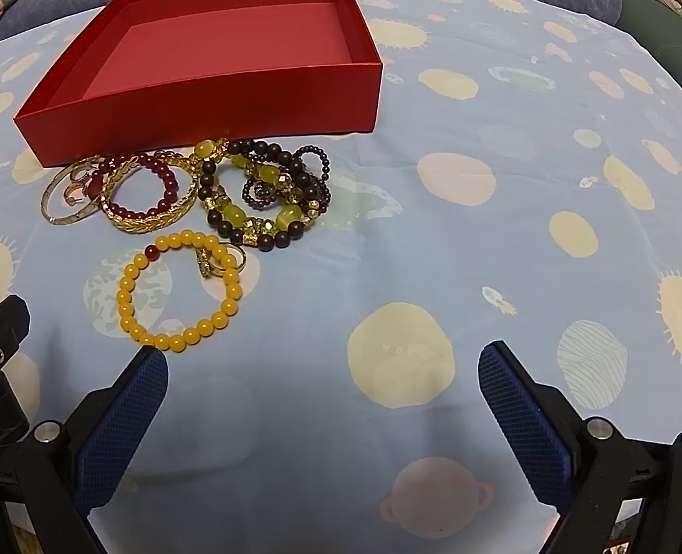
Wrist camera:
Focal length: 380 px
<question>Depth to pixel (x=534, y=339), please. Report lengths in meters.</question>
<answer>about 0.170 meters</answer>
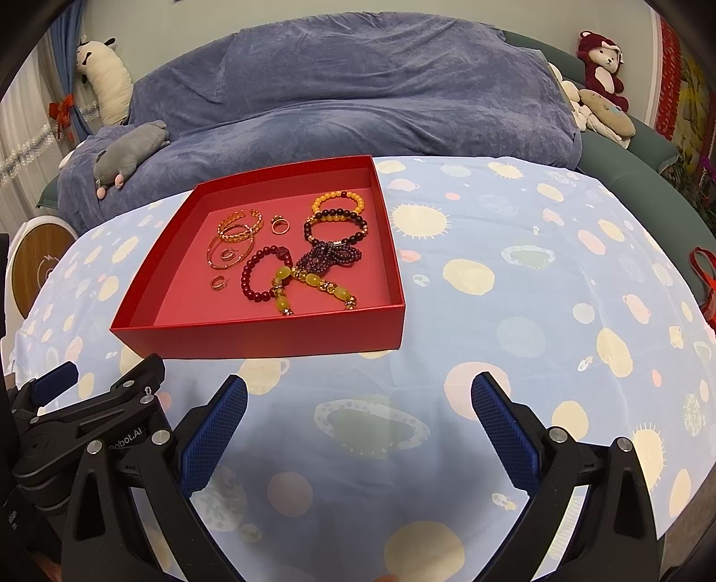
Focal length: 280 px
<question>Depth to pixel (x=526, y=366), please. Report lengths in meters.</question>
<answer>about 0.176 meters</answer>
